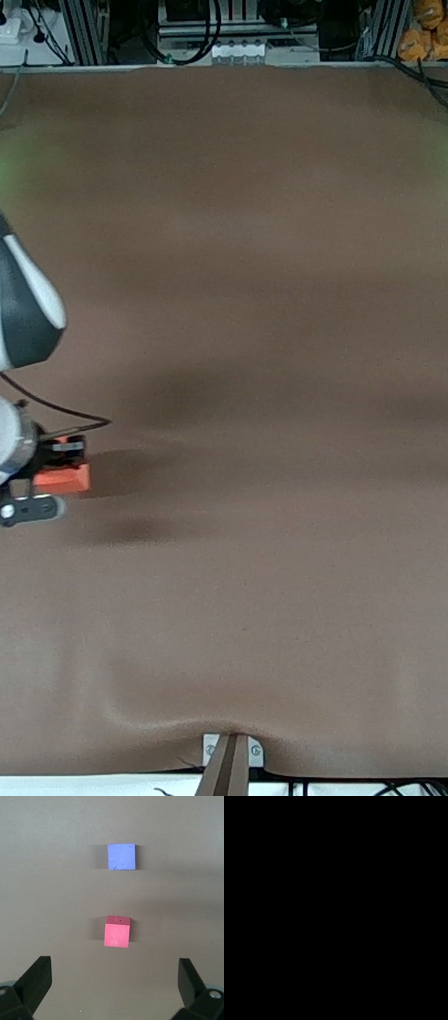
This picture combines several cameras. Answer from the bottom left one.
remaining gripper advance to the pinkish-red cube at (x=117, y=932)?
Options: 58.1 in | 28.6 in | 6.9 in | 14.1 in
14.1 in
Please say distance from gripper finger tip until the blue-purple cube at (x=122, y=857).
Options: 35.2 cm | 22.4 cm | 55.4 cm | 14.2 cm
35.2 cm
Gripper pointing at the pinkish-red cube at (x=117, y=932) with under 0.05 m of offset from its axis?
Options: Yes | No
No
